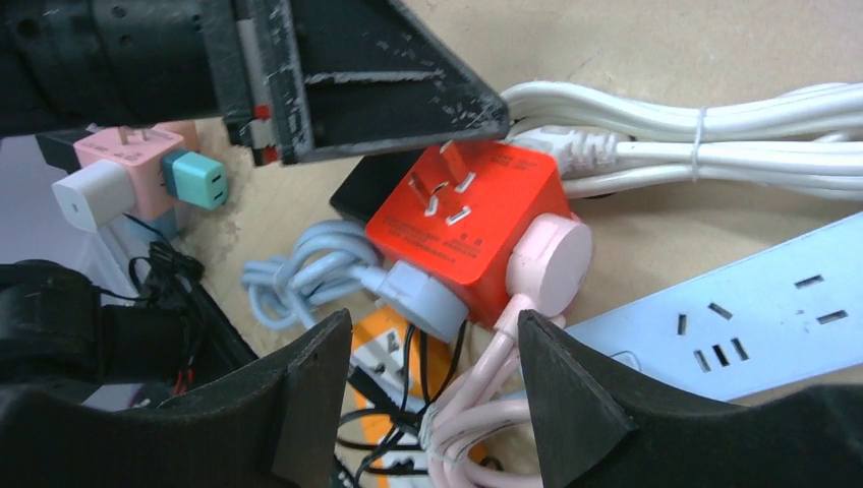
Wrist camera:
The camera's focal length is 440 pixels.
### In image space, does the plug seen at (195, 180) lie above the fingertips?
Yes

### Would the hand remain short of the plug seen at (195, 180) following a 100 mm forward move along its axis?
Yes

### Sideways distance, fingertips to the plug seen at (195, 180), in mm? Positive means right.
-205

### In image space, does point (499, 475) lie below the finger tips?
Yes

